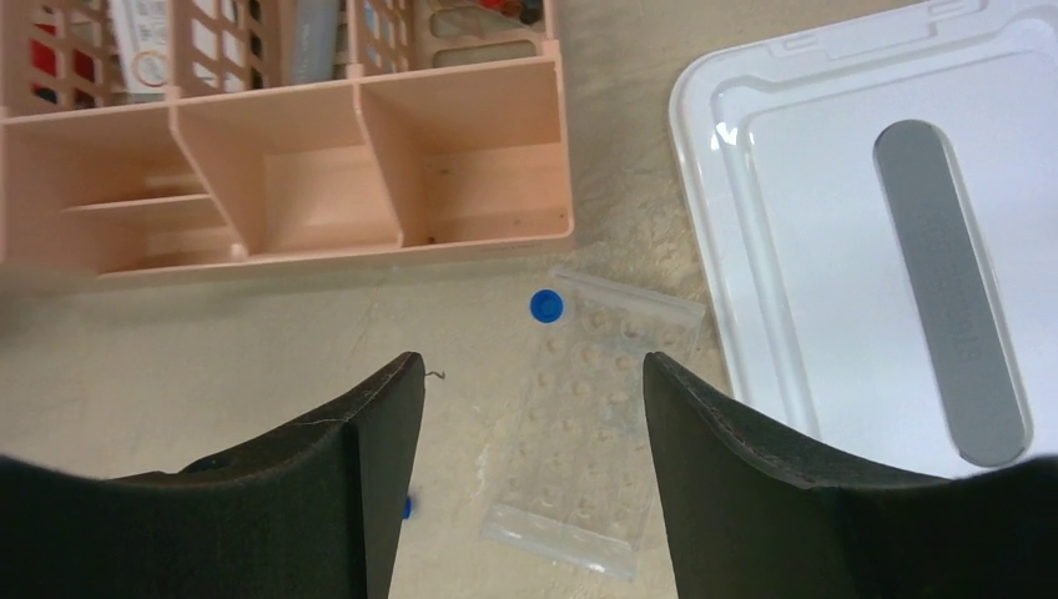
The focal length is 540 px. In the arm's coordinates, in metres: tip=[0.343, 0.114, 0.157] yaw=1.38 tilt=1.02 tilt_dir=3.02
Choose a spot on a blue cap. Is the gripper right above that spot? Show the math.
Blue cap: at (545, 305)
Where the gripper would land: (566, 368)
Error right in the picture ≈ -0.003 m
Error up in the picture ≈ 0.024 m
Picture right, in the arm's axes = (cos(yaw), sin(yaw)) = (cos(1.38), sin(1.38)) = (0.190, 0.982)
Picture up, in the arm's axes = (-sin(yaw), cos(yaw)) = (-0.982, 0.190)
Move = error right × picture right + error up × picture up = -0.003 × (0.190, 0.982) + 0.024 × (-0.982, 0.190) = (-0.024, 0.002) m
Goal = tip + move = (0.343, 0.114) + (-0.024, 0.002) = (0.319, 0.116) m
Length of the move = √((-0.024)² + 0.002²) = 0.024 m
Lined up (within 0.02 m)? 0.024 ≥ 0.02, so no
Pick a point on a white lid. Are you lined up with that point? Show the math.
White lid: at (787, 102)
Where the gripper would land: (566, 368)
Error right in the picture ≈ 0.116 m
Error up in the picture ≈ 0.134 m
Picture right, in the arm's axes = (cos(yaw), sin(yaw)) = (cos(1.38), sin(1.38)) = (0.190, 0.982)
Picture up, in the arm's axes = (-sin(yaw), cos(yaw)) = (-0.982, 0.190)
Move = error right × picture right + error up × picture up = 0.116 × (0.190, 0.982) + 0.134 × (-0.982, 0.190) = (-0.110, 0.139) m
Goal = tip + move = (0.343, 0.114) + (-0.110, 0.139) = (0.233, 0.253) m
Length of the move = √((-0.110)² + 0.139²) = 0.177 m
Lined up (within 0.02 m)? 0.177 ≥ 0.02, so no
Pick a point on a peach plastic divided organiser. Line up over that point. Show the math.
Peach plastic divided organiser: at (394, 165)
Where the gripper would land: (566, 368)
Error right in the picture ≈ -0.075 m
Error up in the picture ≈ 0.094 m
Picture right, in the arm's axes = (cos(yaw), sin(yaw)) = (cos(1.38), sin(1.38)) = (0.190, 0.982)
Picture up, in the arm's axes = (-sin(yaw), cos(yaw)) = (-0.982, 0.190)
Move = error right × picture right + error up × picture up = -0.075 × (0.190, 0.982) + 0.094 × (-0.982, 0.190) = (-0.107, -0.056) m
Goal = tip + move = (0.343, 0.114) + (-0.107, -0.056) = (0.236, 0.058) m
Length of the move = √((-0.107)² + (-0.056)²) = 0.121 m
Lined up already (within 0.02 m)? 0.121 ≥ 0.02, so no
